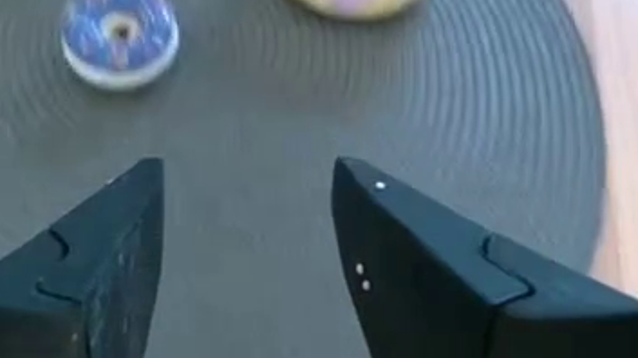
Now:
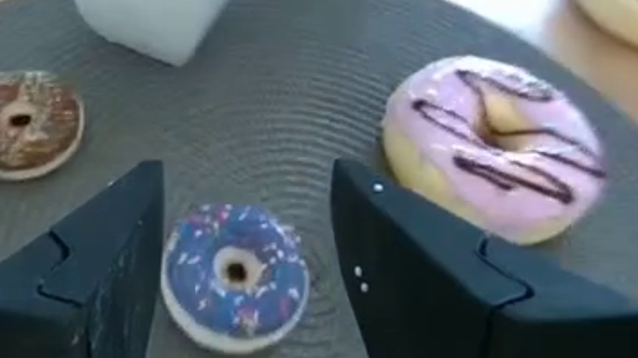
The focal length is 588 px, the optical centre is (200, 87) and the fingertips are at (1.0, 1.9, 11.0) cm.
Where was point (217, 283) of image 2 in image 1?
[105, 36]
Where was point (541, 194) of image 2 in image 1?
out of view
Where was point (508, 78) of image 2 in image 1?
out of view
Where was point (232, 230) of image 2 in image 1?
out of view
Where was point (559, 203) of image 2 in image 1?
out of view
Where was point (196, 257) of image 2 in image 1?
[88, 21]
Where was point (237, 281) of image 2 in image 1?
[123, 38]
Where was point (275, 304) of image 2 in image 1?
[153, 47]
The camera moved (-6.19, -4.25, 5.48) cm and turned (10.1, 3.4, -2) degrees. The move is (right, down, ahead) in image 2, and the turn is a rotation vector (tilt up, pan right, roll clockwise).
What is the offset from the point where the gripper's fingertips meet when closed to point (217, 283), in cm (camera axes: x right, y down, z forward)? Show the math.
Match in image 1: (105, 36)
Lens distortion: small
With the camera's turn undone = (105, 36) rotated by (-10.1, -3.4, 2) degrees = (69, 136)
Parallax in x = 69 - 217 = -148 px
Pixels from centre = 69 - 200 = -131 px
Depth = (focal length · move right - pixels from centre · move ahead) / parallax = (588 · (-6.19) - (-131) · 5.48) / (-148) = (-3639.72 - (-717.88)) / (-148) = -2921.84 / (-148) = 19.7 cm
Right of the camera = (x - centre x) · depth / focal length = (217 - 200) · 19.7 / 588 = 0.6 cm
Down from the camera = (y - centre y) · depth / focal length = (283 - 87) · 19.7 / 588 = 6.6 cm
From the fingertips = (right, down, depth) - fingertips = (0.6, 6.6, 19.7) - (1.0, 1.9, 11.0) = (-0.4, 4.7, 8.7) cm
Is that point where the fingertips would close? no
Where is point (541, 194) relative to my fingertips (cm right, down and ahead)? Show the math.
Match in image 1: out of view, so can't triangulate
Estimated depth ≈ 21.5 cm
Right of the camera ≈ 12.6 cm
Down from the camera ≈ 4.0 cm
From the fingertips = (right, down, depth) - fingertips = (12.6, 4.0, 21.5) - (1.0, 1.9, 11.0) = (11.6, 2.1, 10.5) cm
Is that point where the fingertips would close? no
